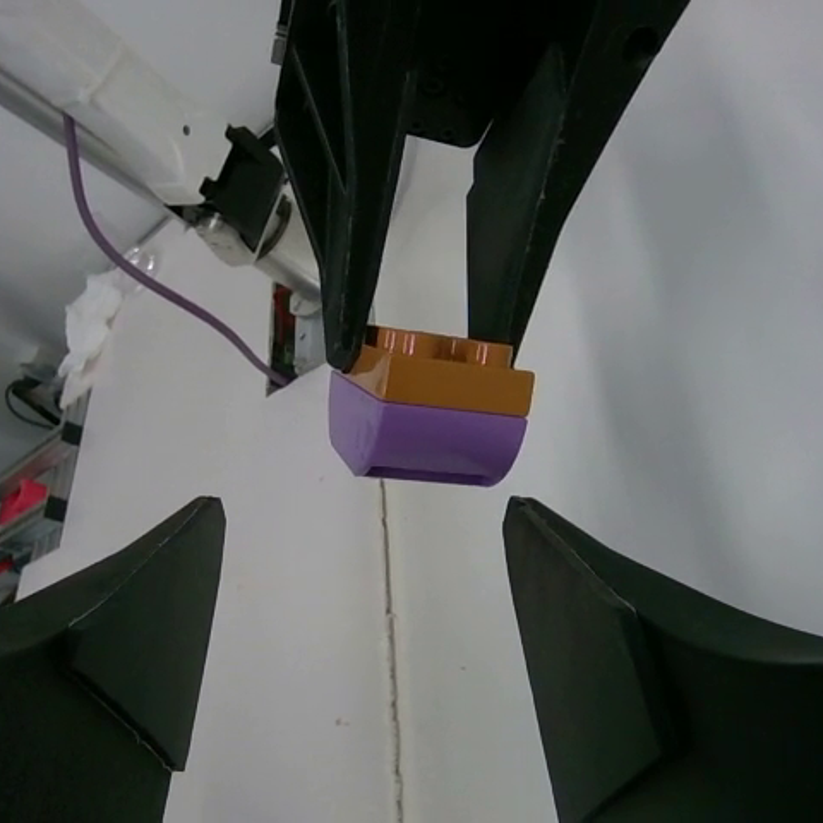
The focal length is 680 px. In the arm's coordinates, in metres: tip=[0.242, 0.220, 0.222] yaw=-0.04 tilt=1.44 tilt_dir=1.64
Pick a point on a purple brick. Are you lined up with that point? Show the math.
Purple brick: pixel (427, 438)
Where the gripper would land, going straight down: (703, 668)
Offset right in the picture: about 0.024 m (measured in the arm's xy plane; from this camera angle, the point appears left of the landing spot)
Offset up in the picture: about 0.008 m
Picture right, in the arm's axes = (cos(yaw), sin(yaw)) = (cos(-0.04), sin(-0.04)) = (0.999, -0.040)
Picture up, in the arm's axes = (-sin(yaw), cos(yaw)) = (0.040, 0.999)
Move = offset right * picture right + offset up * picture up = 0.024 * (0.999, -0.040) + 0.008 * (0.040, 0.999) = (0.024, 0.007) m
Target = tip + move = (0.242, 0.220) + (0.024, 0.007) = (0.266, 0.227) m
Length of the move = sqrt(0.024^2 + 0.007^2) = 0.025 m
Lined up (within 0.02 m)? 0.025 >= 0.02, so no
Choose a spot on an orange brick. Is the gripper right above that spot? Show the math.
Orange brick: pixel (439, 372)
Where the gripper would land, going straight down: (703, 668)
Offset right in the picture: about 0.032 m (measured in the arm's xy plane; from this camera angle, the point appears left of the landing spot)
Offset up in the picture: about 0.016 m
Picture right, in the arm's axes = (cos(yaw), sin(yaw)) = (cos(-0.04), sin(-0.04)) = (0.999, -0.040)
Picture up, in the arm's axes = (-sin(yaw), cos(yaw)) = (0.040, 0.999)
Move = offset right * picture right + offset up * picture up = 0.032 * (0.999, -0.040) + 0.016 * (0.040, 0.999) = (0.033, 0.015) m
Target = tip + move = (0.242, 0.220) + (0.033, 0.015) = (0.275, 0.235) m
Length of the move = sqrt(0.033^2 + 0.015^2) = 0.036 m
Lined up (within 0.02 m)? 0.036 >= 0.02, so no
